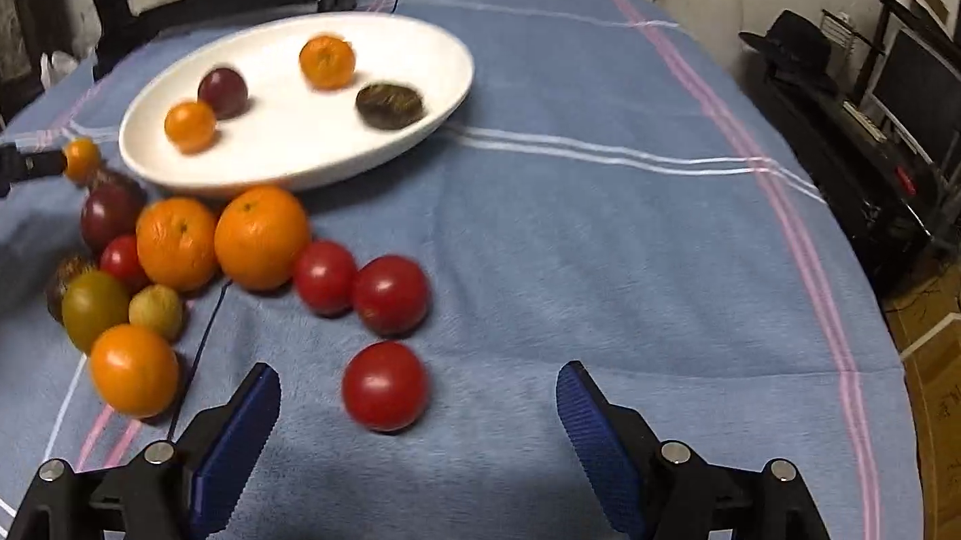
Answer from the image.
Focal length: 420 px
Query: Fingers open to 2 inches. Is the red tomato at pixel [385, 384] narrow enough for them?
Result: yes
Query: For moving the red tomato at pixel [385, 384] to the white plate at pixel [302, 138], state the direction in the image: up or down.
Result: up
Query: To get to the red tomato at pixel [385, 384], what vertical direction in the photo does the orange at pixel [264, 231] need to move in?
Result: down
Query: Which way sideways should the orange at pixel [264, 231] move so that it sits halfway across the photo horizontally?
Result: right
